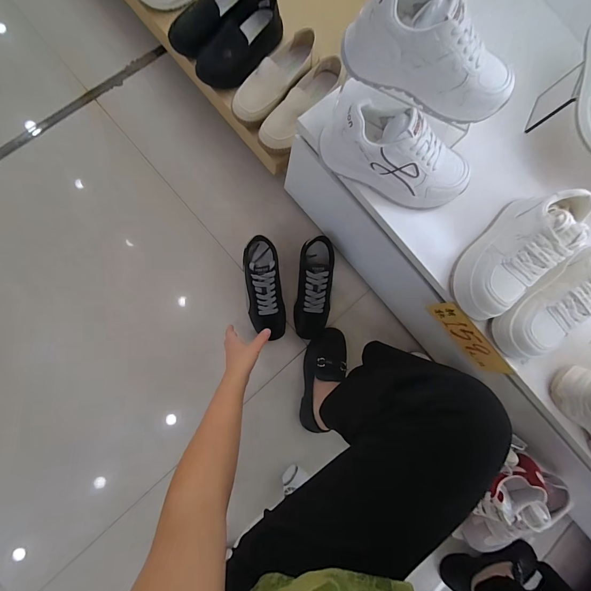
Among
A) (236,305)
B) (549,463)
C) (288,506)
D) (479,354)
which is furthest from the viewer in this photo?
(236,305)

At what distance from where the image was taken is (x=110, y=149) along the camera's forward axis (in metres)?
0.81

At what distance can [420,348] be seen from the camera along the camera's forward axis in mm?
752

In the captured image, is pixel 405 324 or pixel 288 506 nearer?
pixel 288 506

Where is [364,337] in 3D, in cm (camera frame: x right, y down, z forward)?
(17.1, 10.4, 76.0)

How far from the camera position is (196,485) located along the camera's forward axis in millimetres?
353

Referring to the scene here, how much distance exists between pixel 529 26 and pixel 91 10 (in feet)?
3.40

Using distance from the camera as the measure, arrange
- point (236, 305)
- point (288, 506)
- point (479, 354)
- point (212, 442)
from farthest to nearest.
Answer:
point (236, 305) > point (479, 354) > point (288, 506) > point (212, 442)

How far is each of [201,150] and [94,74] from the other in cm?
29.9

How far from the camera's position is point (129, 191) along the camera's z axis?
0.86 metres

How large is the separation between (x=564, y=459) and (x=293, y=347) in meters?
0.60

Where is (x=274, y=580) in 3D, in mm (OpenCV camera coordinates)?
(-23, 315, 341)

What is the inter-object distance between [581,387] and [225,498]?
1.796 ft

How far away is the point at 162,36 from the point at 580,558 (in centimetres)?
158.8

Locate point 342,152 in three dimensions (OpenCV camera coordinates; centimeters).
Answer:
(7.0, -21.5, 46.4)

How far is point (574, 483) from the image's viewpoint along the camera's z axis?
637 mm

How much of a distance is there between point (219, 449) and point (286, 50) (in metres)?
0.78

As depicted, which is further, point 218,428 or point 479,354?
point 479,354

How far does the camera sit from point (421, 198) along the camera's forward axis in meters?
0.49

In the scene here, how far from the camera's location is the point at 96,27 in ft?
2.56

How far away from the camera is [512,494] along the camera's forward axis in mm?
616

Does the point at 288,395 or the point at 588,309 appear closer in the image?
the point at 588,309

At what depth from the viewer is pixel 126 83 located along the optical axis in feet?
2.45
